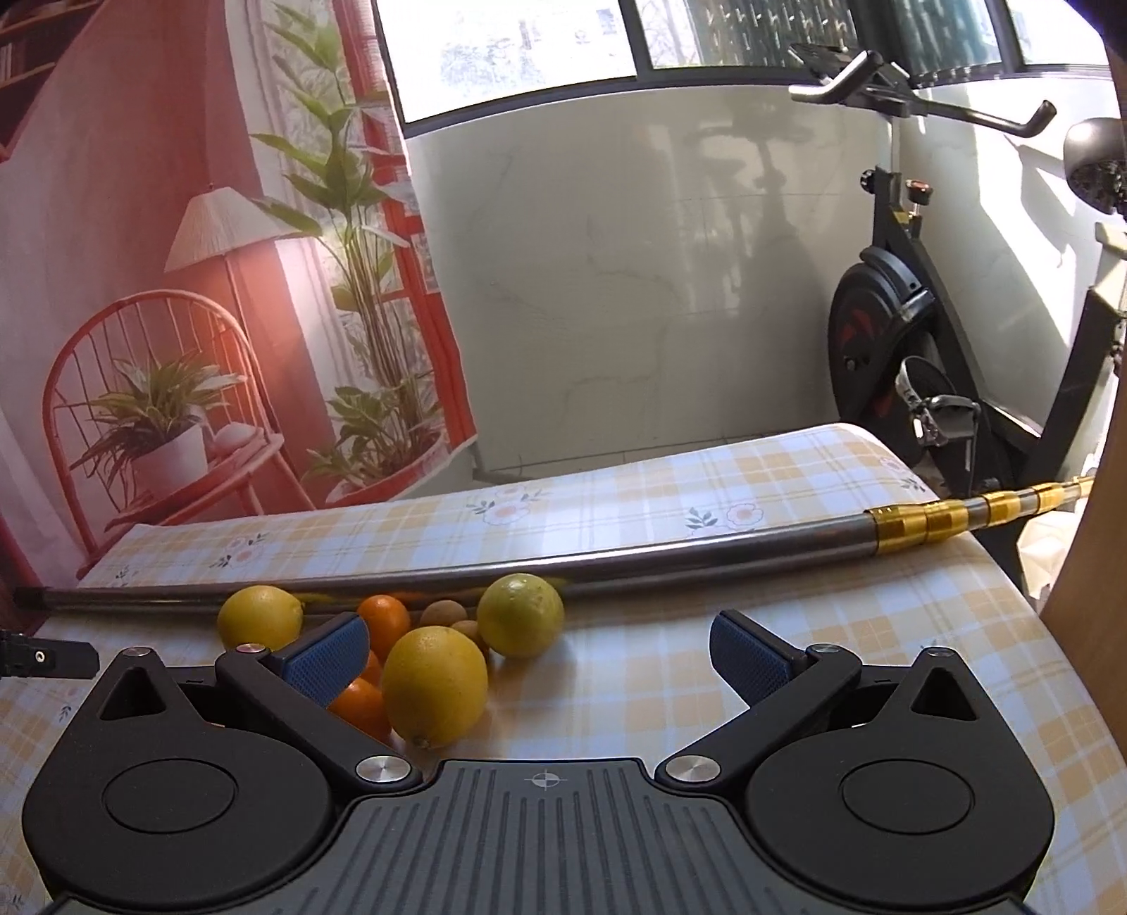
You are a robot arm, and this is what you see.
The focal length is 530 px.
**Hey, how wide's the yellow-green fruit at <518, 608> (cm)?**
Approx. 4.7cm.

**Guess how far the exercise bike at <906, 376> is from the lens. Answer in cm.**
Approx. 56.2cm.

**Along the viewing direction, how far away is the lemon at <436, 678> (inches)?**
Approx. 9.1in.

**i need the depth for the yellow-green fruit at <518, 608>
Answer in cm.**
Approx. 27.3cm.

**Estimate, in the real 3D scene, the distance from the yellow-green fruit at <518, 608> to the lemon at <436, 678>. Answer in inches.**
Approx. 2.4in.

